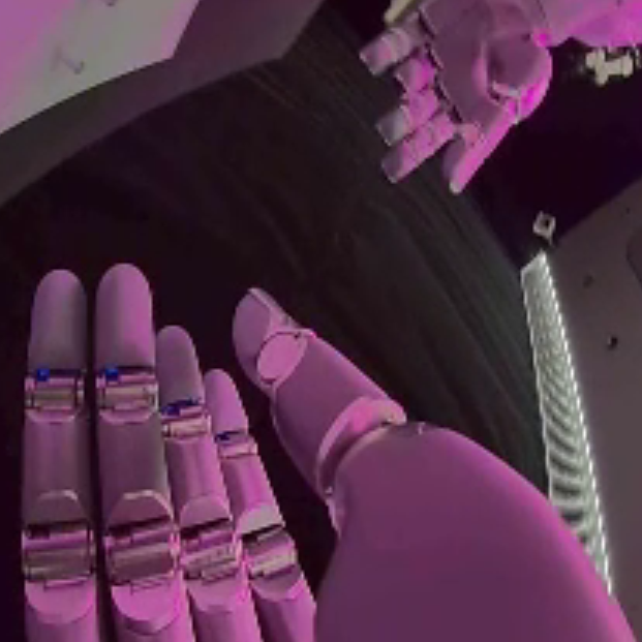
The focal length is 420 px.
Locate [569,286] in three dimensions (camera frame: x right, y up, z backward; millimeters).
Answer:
(1455, 227, -2246)

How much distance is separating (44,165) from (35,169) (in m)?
0.01

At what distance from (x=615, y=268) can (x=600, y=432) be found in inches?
38.47

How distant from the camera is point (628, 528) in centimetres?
112.7

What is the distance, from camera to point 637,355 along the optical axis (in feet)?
5.15

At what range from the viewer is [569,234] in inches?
100.50

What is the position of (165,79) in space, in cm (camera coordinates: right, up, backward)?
(-16.5, 21.5, -42.3)

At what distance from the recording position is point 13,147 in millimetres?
258

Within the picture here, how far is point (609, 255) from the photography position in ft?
7.03

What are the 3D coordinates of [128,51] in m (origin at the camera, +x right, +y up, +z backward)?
(-0.152, 0.181, -0.305)

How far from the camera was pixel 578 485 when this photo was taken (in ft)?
4.55

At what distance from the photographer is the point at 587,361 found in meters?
1.78

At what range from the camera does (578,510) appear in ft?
4.32

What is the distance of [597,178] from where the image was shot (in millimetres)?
2409
